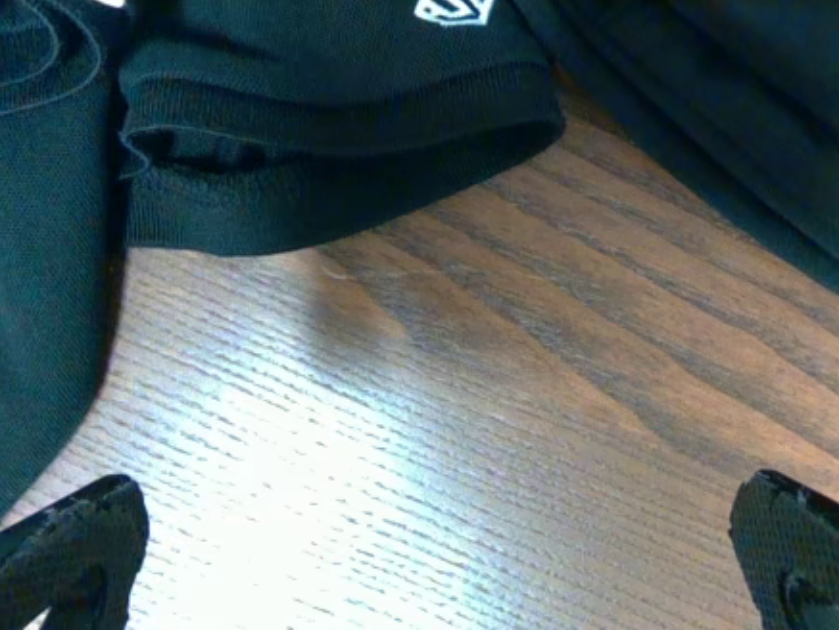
Forward gap along the gripper's pointing direction between gripper tips and the black garment @ [824, 73] (m)? Return JSON.
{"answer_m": 0.094}
Left of the end effector or right of it, where's the black garment @ [824, 73]? Return JSON.
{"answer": "right"}
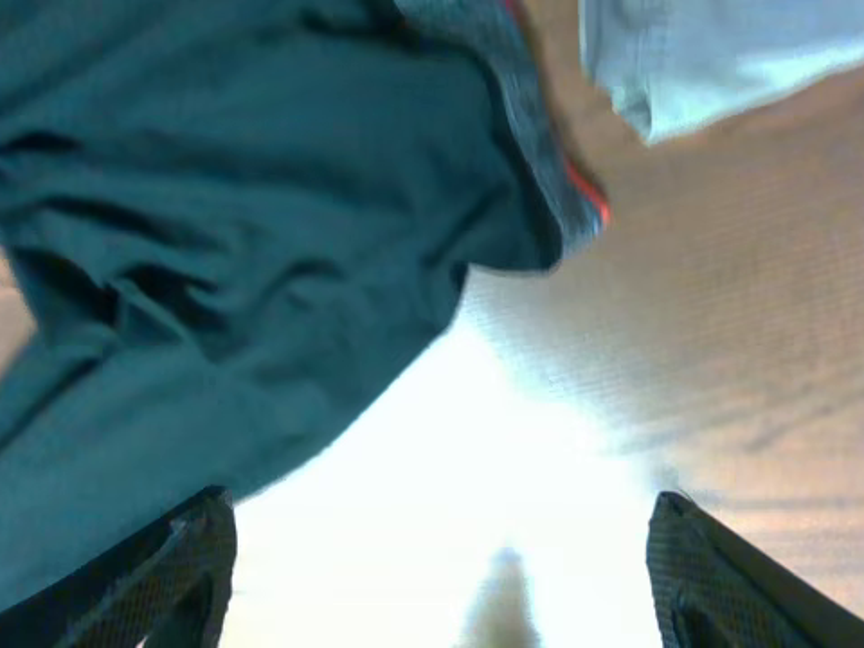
Forward gap along the gripper's pointing direction between gripper tips and the black garment @ [242, 170] (m)? Return JSON.
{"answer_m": 0.236}
Left of the end effector or right of it, where's the black garment @ [242, 170]? Return JSON.
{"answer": "left"}
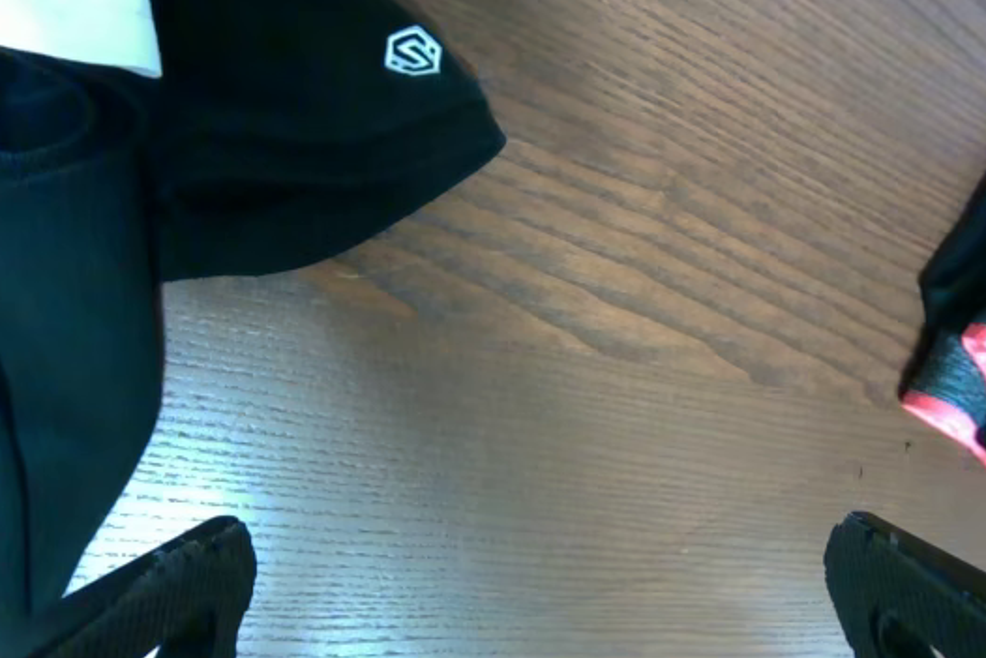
Forward gap along the gripper's pointing direction between gripper tips and the black cloth @ [227, 169] (m)? Return JSON.
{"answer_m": 0.100}
Left of the end effector or right of it, where's the black cloth @ [227, 169]? Return JSON.
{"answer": "left"}
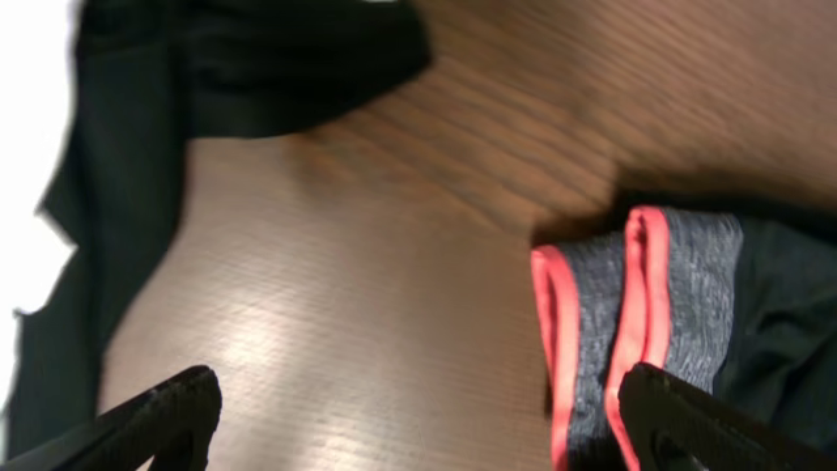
Forward gap along the gripper's pointing direction between gripper tips and the black garment @ [199, 67] (m)? Return JSON.
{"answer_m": 0.111}
Left of the end effector or right of it, where's the black garment @ [199, 67]? Return JSON.
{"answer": "left"}
